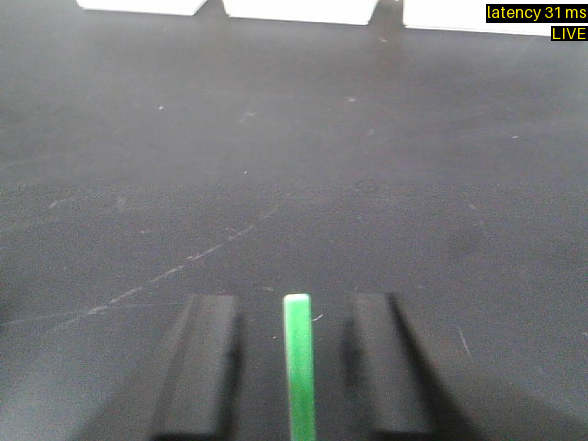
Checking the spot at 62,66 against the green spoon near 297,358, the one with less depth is the green spoon near 297,358.
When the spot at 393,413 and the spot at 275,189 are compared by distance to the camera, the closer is the spot at 393,413.
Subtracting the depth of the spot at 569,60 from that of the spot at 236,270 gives -9.3 centimeters.
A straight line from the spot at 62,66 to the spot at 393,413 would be 40.5 centimeters long.
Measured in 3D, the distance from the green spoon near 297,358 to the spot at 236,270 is 11.3 centimeters.
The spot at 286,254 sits 23.2 centimeters from the camera.
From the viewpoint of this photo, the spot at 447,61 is 33.4 centimeters away.
